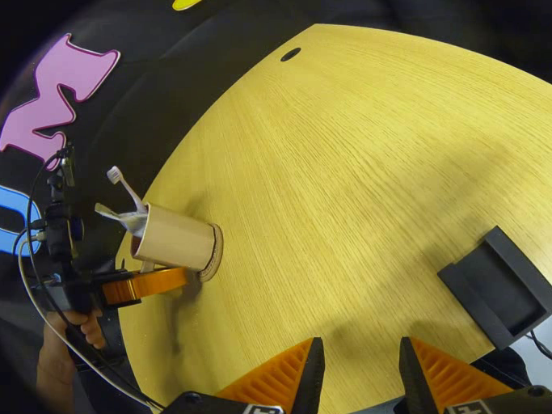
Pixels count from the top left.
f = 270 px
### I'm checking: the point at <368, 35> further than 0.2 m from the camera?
Yes.

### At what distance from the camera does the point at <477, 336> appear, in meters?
0.111 m.

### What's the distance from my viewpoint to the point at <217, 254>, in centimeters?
37.2 cm.

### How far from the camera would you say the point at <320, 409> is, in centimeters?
17.3 cm.

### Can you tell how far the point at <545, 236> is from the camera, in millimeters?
99 mm.

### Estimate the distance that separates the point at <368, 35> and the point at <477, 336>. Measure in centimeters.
53.4 cm.

